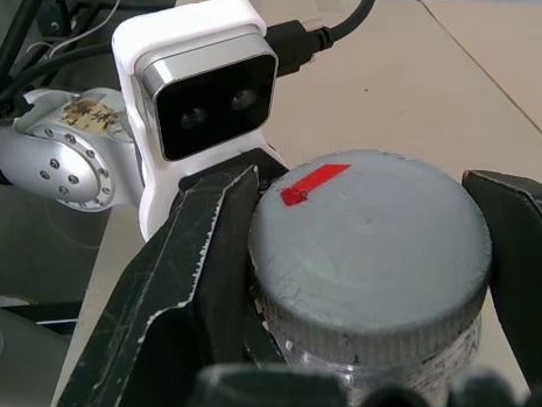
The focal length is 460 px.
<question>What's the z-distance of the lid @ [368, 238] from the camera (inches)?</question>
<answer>roughly 3.3 inches</answer>
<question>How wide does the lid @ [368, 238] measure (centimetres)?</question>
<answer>roughly 4.3 centimetres</answer>
